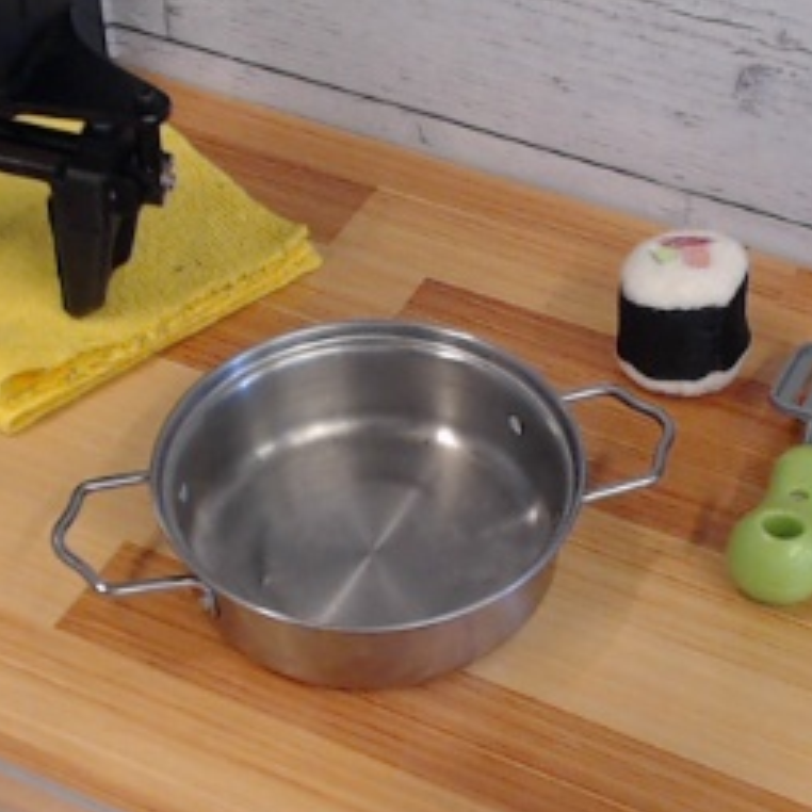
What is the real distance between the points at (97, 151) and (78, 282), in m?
0.040
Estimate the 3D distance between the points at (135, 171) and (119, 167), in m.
0.004
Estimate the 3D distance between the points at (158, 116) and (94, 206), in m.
0.029
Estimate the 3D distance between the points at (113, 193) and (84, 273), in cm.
2.7
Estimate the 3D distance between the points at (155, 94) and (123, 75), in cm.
1.1
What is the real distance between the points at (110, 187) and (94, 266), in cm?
2.6
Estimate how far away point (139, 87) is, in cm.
48.0
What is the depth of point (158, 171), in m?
0.487
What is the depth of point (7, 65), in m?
0.470
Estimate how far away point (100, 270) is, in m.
0.504
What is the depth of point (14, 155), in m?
0.493
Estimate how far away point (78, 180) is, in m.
0.481
